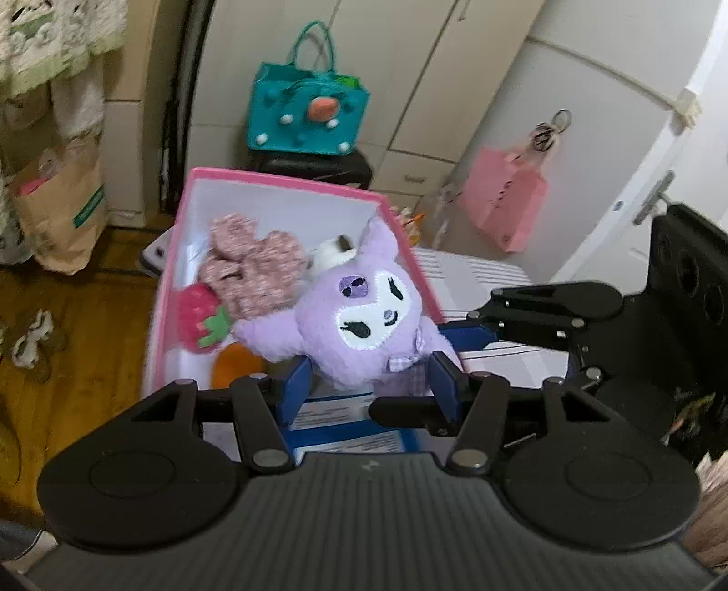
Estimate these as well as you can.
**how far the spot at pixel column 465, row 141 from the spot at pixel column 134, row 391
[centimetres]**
141 cm

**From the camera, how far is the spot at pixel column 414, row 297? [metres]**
0.17 m

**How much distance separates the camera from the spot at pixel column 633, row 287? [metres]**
1.10 m

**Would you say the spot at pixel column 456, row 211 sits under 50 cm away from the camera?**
no

